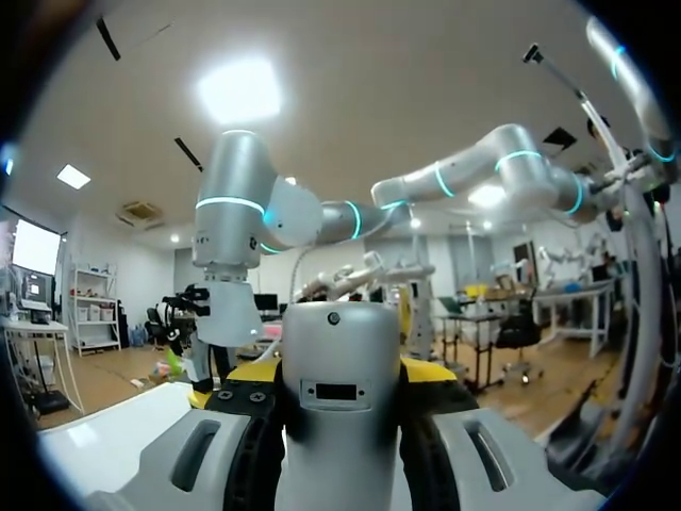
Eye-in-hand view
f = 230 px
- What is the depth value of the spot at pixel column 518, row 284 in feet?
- about 10.5 ft
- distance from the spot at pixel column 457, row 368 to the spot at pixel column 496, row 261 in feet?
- about 12.6 ft
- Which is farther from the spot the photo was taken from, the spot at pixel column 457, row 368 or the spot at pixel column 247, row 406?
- the spot at pixel column 457, row 368
